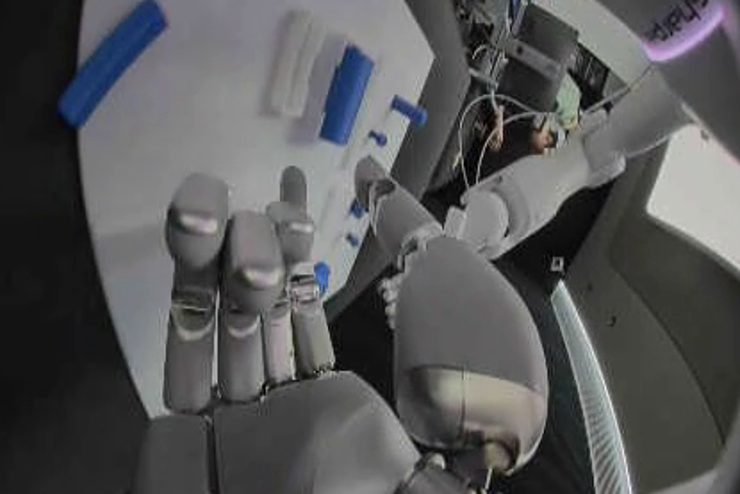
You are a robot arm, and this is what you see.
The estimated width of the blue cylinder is 28 mm.
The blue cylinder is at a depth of 170 mm.
